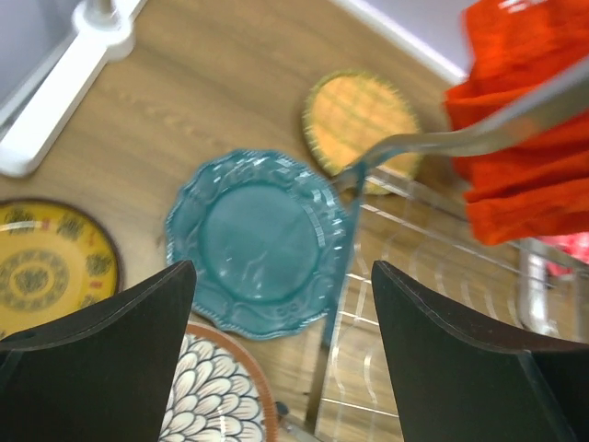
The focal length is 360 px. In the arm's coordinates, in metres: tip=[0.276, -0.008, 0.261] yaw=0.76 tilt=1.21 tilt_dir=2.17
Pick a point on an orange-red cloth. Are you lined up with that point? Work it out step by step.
Orange-red cloth: pixel (530, 186)
Spot straight below the gripper: (204, 310)
Error right in the image ≈ 0.278 m
Error up in the image ≈ 0.111 m
Image right, in the arm's axes = (cos(yaw), sin(yaw)) = (cos(0.76), sin(0.76)) = (0.725, 0.689)
Image up, in the arm's axes = (-sin(yaw), cos(yaw)) = (-0.689, 0.725)
Move = error right * image right + error up * image up = 0.278 * (0.725, 0.689) + 0.111 * (-0.689, 0.725) = (0.125, 0.272) m
New position = tip + move = (0.276, -0.008) + (0.125, 0.272) = (0.401, 0.264) m
Distance to move = sqrt(0.125^2 + 0.272^2) = 0.299 m
Lined up (within 0.02 m)? 0.299 >= 0.02, so no
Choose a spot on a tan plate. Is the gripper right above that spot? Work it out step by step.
Tan plate: pixel (354, 110)
Spot straight below the gripper: (204, 310)
Error right in the image ≈ 0.183 m
Error up in the image ≈ 0.272 m
Image right, in the arm's axes = (cos(yaw), sin(yaw)) = (cos(0.76), sin(0.76)) = (0.725, 0.689)
Image up, in the arm's axes = (-sin(yaw), cos(yaw)) = (-0.689, 0.725)
Move = error right * image right + error up * image up = 0.183 * (0.725, 0.689) + 0.272 * (-0.689, 0.725) = (-0.055, 0.323) m
New position = tip + move = (0.276, -0.008) + (-0.055, 0.323) = (0.221, 0.315) m
Distance to move = sqrt((-0.055)^2 + 0.323^2) = 0.328 m
Lined up (within 0.02 m)? 0.328 >= 0.02, so no
